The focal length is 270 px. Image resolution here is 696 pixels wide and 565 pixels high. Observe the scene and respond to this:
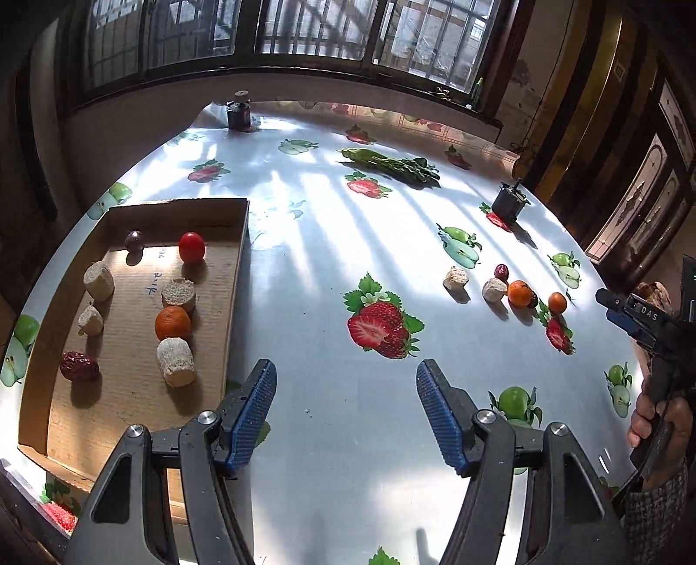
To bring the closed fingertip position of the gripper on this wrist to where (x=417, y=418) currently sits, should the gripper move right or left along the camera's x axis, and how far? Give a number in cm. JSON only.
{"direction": "right", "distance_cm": 5.6}

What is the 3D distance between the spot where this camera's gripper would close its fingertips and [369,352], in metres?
0.094

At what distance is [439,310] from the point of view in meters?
0.266

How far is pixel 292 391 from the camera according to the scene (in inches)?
7.38

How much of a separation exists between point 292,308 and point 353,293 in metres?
0.061

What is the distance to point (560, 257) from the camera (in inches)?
15.80

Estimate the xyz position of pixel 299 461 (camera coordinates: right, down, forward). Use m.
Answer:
(-0.033, 0.116, 0.156)

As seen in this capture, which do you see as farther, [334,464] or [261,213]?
[261,213]

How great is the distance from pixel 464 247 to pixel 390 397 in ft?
0.817

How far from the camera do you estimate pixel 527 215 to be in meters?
0.496

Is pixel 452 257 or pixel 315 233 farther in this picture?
pixel 452 257

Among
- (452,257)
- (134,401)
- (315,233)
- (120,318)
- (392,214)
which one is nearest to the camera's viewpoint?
(134,401)

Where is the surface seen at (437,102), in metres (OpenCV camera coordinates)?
(0.435, -0.916, 0.995)

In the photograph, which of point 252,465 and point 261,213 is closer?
point 252,465

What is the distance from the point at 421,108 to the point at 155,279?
130.9 cm

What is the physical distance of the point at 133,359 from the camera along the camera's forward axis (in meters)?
0.165

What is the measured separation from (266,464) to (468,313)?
9.55 inches

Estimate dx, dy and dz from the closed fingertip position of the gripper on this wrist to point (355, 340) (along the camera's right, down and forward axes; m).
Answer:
(0.008, 0.006, 0.096)

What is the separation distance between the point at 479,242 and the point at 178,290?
39.2cm

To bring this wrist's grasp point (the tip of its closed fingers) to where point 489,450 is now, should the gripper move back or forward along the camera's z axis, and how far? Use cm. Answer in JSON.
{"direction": "back", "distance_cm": 7.3}

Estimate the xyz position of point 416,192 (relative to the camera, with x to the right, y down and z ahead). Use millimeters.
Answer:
(120, -173, 425)

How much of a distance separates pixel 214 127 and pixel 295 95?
699 mm

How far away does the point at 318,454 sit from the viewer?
161mm

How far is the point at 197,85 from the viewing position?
835 mm

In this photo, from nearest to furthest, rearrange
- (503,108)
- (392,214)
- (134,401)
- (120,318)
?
(134,401) < (120,318) < (392,214) < (503,108)

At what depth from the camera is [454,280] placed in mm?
276

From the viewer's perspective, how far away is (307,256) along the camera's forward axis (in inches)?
10.95
